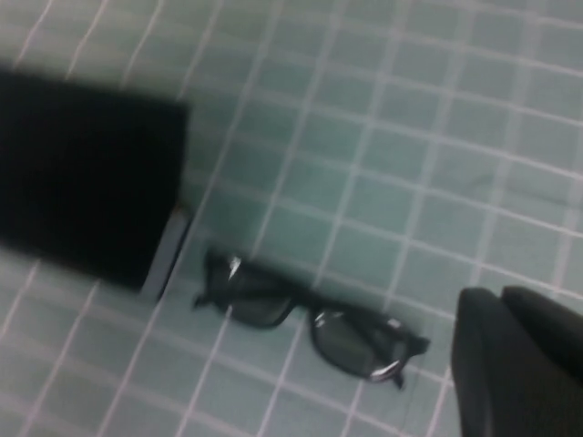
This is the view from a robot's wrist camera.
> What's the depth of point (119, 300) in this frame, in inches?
Close to 15.6 inches.
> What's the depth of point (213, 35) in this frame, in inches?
The camera is 18.5 inches from point (213, 35).
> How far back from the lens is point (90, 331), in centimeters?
That's 38.8 centimeters.
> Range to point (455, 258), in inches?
15.0 inches from the camera.
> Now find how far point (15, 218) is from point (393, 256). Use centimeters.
26.0 centimeters
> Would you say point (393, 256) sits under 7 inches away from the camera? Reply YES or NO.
NO.
